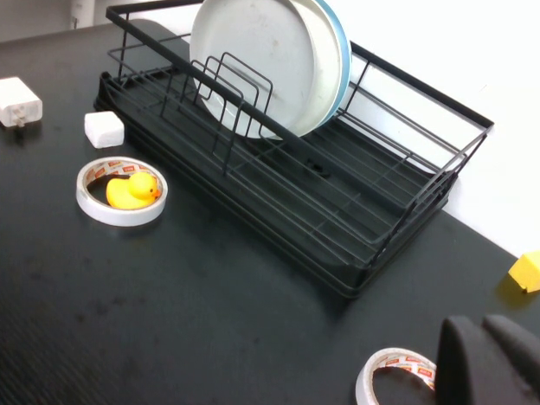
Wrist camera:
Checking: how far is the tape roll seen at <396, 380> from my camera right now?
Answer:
19.2 inches
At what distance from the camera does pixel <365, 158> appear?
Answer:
30.3 inches
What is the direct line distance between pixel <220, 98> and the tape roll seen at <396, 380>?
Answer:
16.1 inches
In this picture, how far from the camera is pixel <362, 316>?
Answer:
21.3 inches
